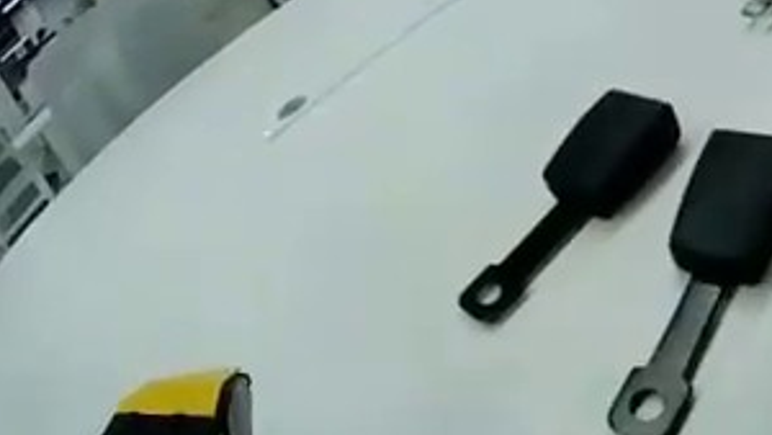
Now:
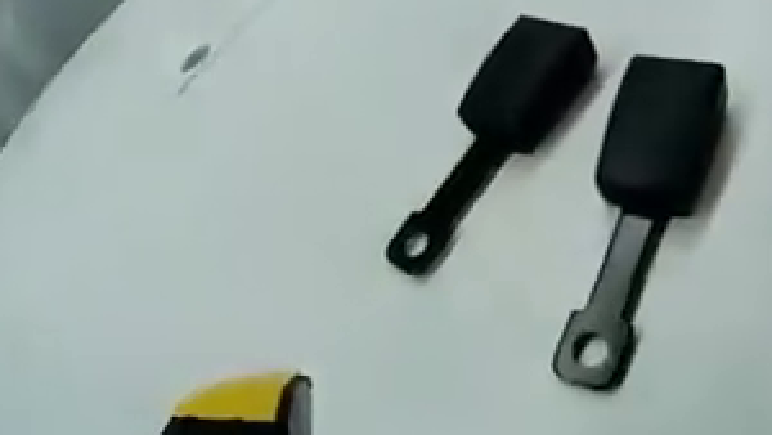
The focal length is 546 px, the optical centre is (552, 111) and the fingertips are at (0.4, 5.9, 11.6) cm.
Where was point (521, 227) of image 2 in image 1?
[594, 286]
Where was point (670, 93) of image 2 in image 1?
[747, 166]
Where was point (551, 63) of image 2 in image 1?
[636, 134]
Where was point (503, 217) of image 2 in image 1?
[578, 276]
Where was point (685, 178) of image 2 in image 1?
[757, 248]
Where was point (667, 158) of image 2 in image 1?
[740, 228]
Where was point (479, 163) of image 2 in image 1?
[559, 224]
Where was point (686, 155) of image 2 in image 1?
[759, 226]
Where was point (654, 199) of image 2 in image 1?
[725, 267]
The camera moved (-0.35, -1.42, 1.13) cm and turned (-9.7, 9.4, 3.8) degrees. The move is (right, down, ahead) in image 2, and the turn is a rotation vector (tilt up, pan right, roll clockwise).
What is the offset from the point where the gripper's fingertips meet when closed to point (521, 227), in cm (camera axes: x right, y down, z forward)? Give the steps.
Match in image 1: (594, 286)
Lens distortion: too large to triangulate
Estimated depth ≈ 25.9 cm
Right of the camera = (x − centre x) × depth / focal length = (521 − 552) × 25.9 / 546 = -1.5 cm
Down from the camera = (y − centre y) × depth / focal length = (227 − 111) × 25.9 / 546 = 5.5 cm
Offset = (right, down, depth) − fingertips = (-1.5, 5.5, 25.9) − (0.4, 5.9, 11.6) = (-1.9, -0.4, 14.3) cm
Between the fingers? no
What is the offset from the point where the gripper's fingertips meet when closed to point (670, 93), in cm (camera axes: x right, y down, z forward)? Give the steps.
Match in image 1: (747, 166)
Lens distortion: small
Corrected for the turn = (747, 166) rotated by (9.7, -9.4, -3.8) degrees = (651, 63)
Shift in y = 63 − 93 = -30 px
Pixels from centre = 63 − 111 = -48 px
Depth = (focal length × move down − pixels from centre × move ahead) / shift = (546 × (-1.42) − (-48) × 1.13) / (-30) = (-775.32 − (-54.24)) / (-30) = -721.08 / (-30) = 24.0 cm
Right of the camera = (x − centre x) × depth / focal length = (670 − 552) × 24.0 / 546 = 5.2 cm
Down from the camera = (y − centre y) × depth / focal length = (93 − 111) × 24.0 / 546 = -0.8 cm
Offset = (right, down, depth) − fingertips = (5.2, -0.8, 24.0) − (0.4, 5.9, 11.6) = (4.8, -6.7, 12.4) cm
Between the fingers? no
